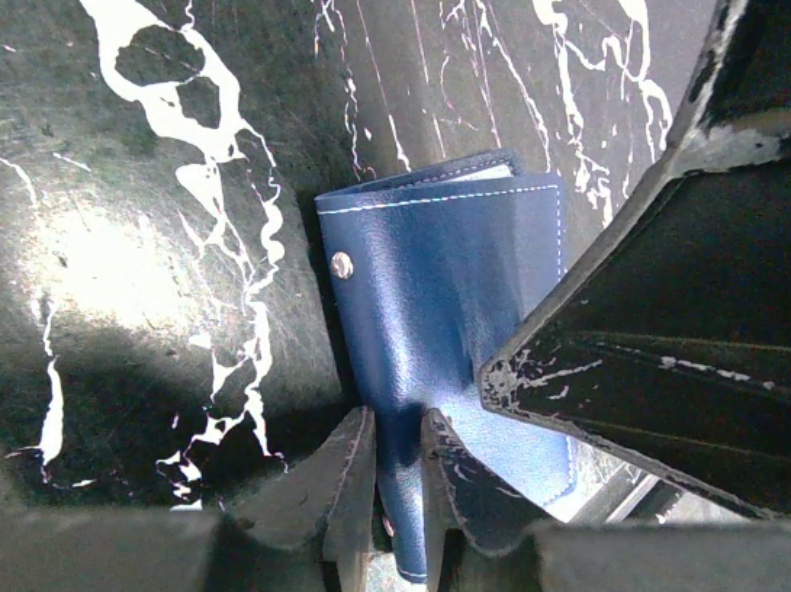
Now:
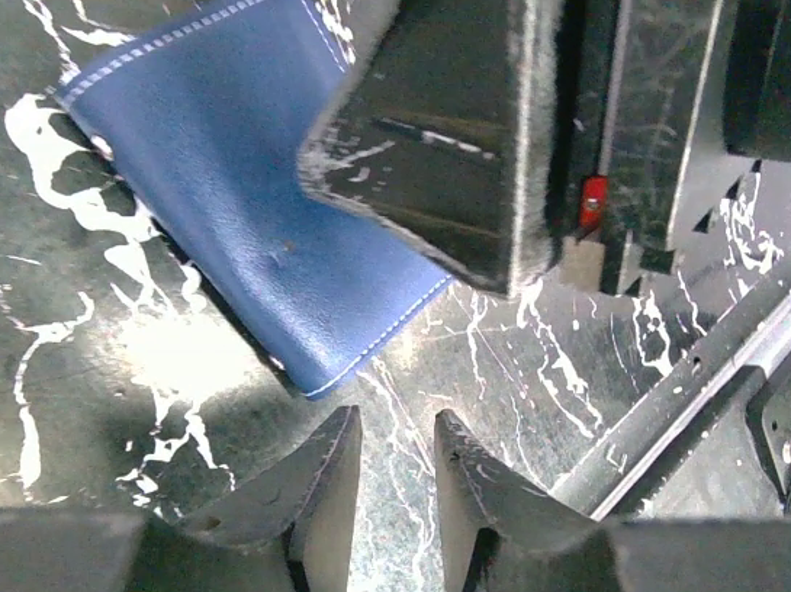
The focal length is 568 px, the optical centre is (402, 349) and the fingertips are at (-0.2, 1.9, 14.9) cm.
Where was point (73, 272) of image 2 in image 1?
[132, 188]
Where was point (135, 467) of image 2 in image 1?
[179, 449]
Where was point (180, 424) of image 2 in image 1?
[238, 399]
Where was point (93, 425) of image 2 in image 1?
[134, 391]
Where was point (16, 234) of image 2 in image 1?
[64, 124]
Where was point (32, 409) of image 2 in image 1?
[60, 364]
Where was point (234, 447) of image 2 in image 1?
[293, 433]
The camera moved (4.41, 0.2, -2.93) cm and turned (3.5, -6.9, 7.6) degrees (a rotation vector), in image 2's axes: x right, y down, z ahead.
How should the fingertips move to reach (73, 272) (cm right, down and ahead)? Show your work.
In image 1: (132, 188)
Lens distortion: small
With the camera's turn undone = (132, 188) rotated by (-3.5, 6.9, -7.6) degrees = (199, 262)
Parallax in x = 199 − 73 = 126 px
Pixels from centre = 199 − 402 = -203 px
Depth = (focal length × move right − pixels from centre × move ahead) / parallax = (568 × 4.41 − (-203) × (-2.93)) / 126 = (2504.88 − 594.79) / 126 = 1910.09 / 126 = 15.2 cm
Right of the camera ≈ -9.0 cm
Down from the camera ≈ -2.1 cm
From the fingertips = (right, down, depth) − fingertips = (-9.0, -2.1, 15.2) − (-0.2, 1.9, 14.9) = (-8.8, -4.0, 0.3) cm
Would closing now pinch that exact spot? no
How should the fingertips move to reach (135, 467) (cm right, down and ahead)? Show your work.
In image 1: (179, 449)
Lens distortion: small
With the camera's turn undone = (179, 449) rotated by (-3.5, 6.9, -7.6) degrees = (269, 504)
Parallax in x = 269 − 135 = 134 px
Pixels from centre = 269 − 402 = -133 px
Depth = (focal length × move right − pixels from centre × move ahead) / parallax = (568 × 4.41 − (-133) × (-2.93)) / 134 = (2504.88 − 389.69) / 134 = 2115.19 / 134 = 15.8 cm
Right of the camera = (x − centre x) × depth / focal length = (135 − 402) × 15.8 / 568 = -7.4 cm
Down from the camera = (y − centre y) × depth / focal length = (467 − 349) × 15.8 / 568 = 3.3 cm
From the fingertips = (right, down, depth) − fingertips = (-7.4, 3.3, 15.8) − (-0.2, 1.9, 14.9) = (-7.2, 1.4, 0.9) cm
Would closing now pinch that exact spot? no
